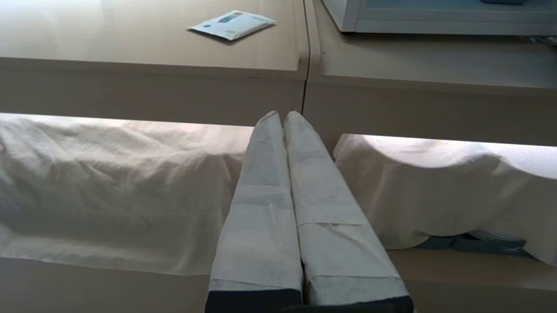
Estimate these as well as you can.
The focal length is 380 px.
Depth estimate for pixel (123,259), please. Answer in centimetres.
83.0 centimetres.

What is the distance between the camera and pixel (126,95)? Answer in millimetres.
541 millimetres.

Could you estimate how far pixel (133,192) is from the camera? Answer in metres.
0.810 metres.

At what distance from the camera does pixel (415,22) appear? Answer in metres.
0.602 metres.

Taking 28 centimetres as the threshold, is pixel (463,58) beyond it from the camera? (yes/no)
Yes.

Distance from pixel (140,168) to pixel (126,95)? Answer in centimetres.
30.1 centimetres.

